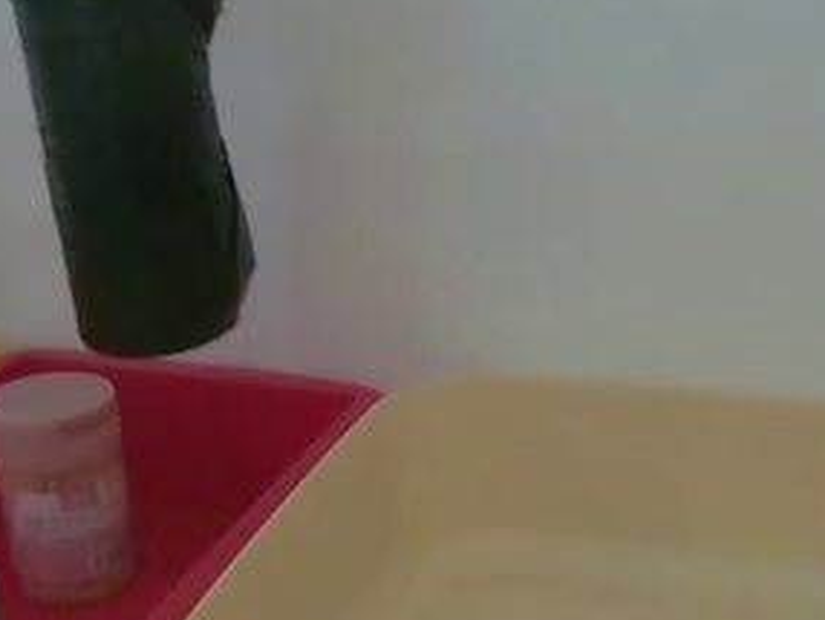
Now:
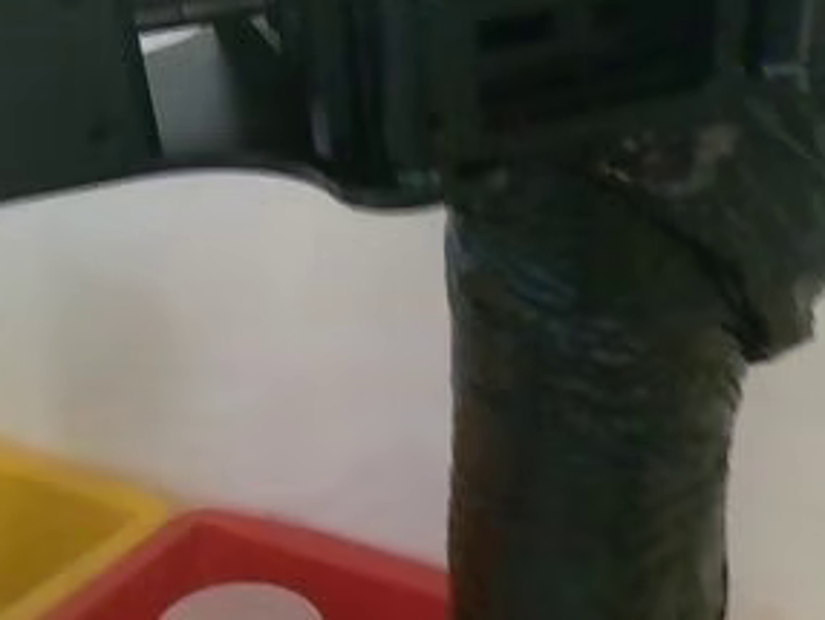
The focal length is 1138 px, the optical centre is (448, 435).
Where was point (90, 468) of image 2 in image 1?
out of view
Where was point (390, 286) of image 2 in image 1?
hidden
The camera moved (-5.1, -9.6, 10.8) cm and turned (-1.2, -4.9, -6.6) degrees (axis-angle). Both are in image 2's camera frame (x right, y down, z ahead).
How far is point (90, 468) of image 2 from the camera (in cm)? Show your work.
In image 1: out of view, so can't triangulate
Depth by eye ≈ 44.8 cm
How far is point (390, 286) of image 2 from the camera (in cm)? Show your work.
In image 1: hidden, so can't triangulate
Depth by eye ≈ 37.0 cm
